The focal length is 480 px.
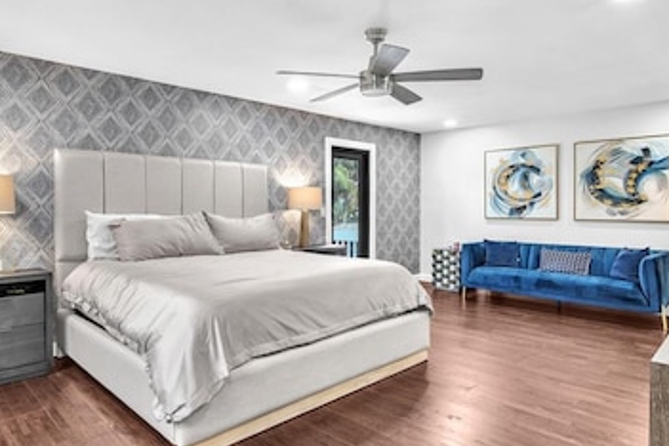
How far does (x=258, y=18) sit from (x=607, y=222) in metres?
4.96

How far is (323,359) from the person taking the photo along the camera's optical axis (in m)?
2.96

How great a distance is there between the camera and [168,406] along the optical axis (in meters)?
2.34

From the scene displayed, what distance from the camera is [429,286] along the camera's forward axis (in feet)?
23.8

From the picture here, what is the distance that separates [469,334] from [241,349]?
2.79 metres

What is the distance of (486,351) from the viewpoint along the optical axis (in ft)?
13.6

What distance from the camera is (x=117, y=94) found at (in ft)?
13.9

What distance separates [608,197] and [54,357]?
604 cm

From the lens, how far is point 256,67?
159 inches

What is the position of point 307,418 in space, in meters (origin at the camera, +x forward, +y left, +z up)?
(2.87, 0.16, -1.12)

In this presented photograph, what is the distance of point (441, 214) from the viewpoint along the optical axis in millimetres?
7511

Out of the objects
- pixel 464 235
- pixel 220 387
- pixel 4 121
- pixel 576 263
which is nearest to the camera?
pixel 220 387

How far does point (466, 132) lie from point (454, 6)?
453 cm

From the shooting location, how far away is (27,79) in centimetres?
372

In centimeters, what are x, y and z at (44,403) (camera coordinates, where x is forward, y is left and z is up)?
(301, 181, -111)

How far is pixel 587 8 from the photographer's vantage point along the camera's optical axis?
2871mm

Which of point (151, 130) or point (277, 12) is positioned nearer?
point (277, 12)

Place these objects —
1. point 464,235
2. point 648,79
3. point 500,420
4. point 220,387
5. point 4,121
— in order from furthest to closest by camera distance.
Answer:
point 464,235, point 648,79, point 4,121, point 500,420, point 220,387

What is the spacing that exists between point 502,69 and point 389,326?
2.40 m

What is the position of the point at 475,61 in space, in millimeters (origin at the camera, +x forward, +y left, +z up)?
(3919, -1135, 1319)

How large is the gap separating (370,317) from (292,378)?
30.4 inches

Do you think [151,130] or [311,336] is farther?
[151,130]

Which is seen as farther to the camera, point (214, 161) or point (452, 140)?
point (452, 140)
